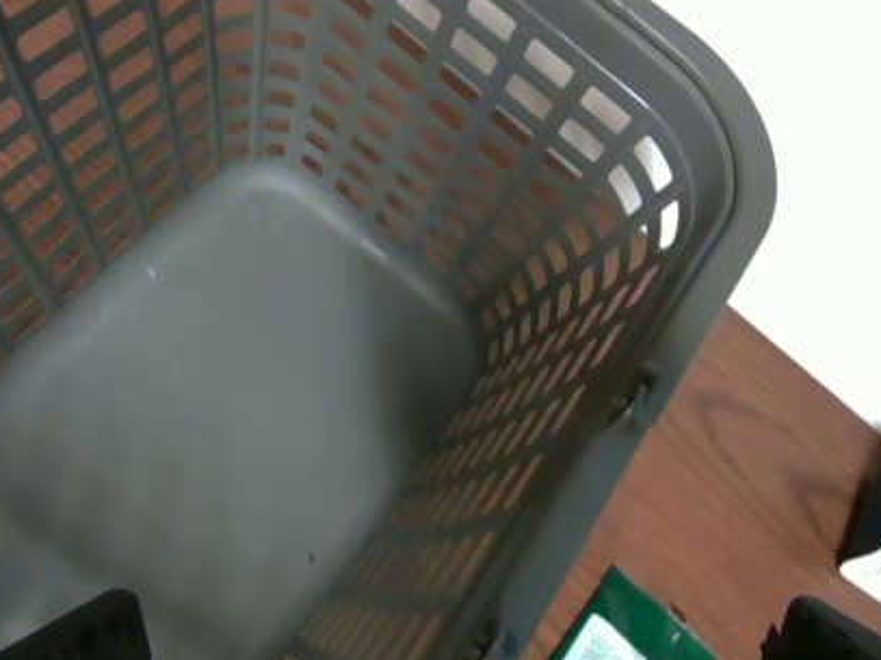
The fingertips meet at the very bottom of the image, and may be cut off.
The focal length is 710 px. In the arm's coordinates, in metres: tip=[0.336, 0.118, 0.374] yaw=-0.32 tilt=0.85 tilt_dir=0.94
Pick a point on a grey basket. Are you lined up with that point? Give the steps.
Grey basket: at (410, 202)
Spot straight below the gripper: (260, 632)
Error right in the image ≈ 0.064 m
Error up in the image ≈ 0.276 m
Image right, in the arm's axes = (cos(yaw), sin(yaw)) = (cos(-0.32), sin(-0.32)) = (0.949, -0.315)
Image up, in the arm's axes = (-sin(yaw), cos(yaw)) = (0.315, 0.949)
Move = error right · image right + error up · image up = 0.064 · (0.949, -0.315) + 0.276 · (0.315, 0.949) = (0.148, 0.242) m
Goal = tip + move = (0.336, 0.118) + (0.148, 0.242) = (0.484, 0.360) m
Length of the move = √(0.148² + 0.242²) = 0.284 m
Lined up (within 0.02 m)? 0.284 ≥ 0.02, so no
